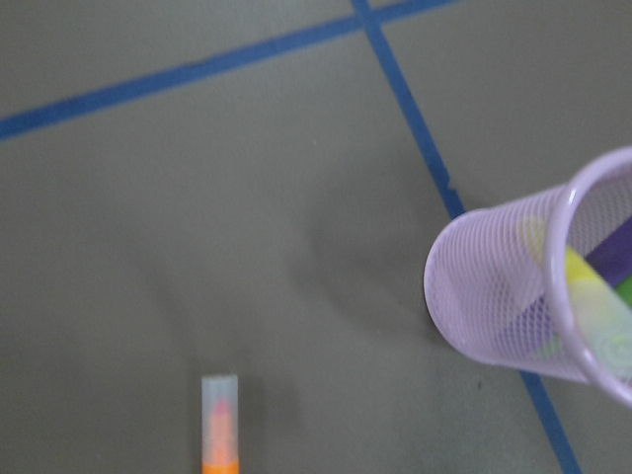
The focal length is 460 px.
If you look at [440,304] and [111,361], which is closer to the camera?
[111,361]

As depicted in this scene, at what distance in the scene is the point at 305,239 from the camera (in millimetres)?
246

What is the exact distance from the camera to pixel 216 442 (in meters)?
0.213

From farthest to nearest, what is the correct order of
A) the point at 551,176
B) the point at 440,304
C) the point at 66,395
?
1. the point at 551,176
2. the point at 440,304
3. the point at 66,395

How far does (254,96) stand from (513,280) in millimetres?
163

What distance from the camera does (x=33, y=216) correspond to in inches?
8.54

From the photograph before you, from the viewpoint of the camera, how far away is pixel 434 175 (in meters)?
0.271

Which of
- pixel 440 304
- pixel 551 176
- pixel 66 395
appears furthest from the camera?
pixel 551 176

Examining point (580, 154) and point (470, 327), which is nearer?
point (470, 327)

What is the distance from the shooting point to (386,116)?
0.270 meters

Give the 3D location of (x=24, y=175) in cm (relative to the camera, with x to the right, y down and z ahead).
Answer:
(-14.0, -3.1, 21.9)

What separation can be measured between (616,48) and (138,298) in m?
0.356

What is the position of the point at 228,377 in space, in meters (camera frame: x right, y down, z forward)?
(-0.043, 0.068, 0.224)

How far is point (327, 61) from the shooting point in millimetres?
268

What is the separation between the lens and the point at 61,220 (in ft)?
0.721

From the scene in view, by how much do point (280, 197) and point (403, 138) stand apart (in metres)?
0.083

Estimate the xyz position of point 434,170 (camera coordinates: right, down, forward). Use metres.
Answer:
(0.070, -0.041, 0.271)

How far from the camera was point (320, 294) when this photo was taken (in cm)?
24.2

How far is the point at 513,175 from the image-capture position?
28.3 centimetres

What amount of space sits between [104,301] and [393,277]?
0.148 metres

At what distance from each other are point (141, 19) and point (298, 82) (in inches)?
3.55

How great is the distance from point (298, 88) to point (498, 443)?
0.227 metres

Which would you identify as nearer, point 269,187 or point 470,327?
point 470,327
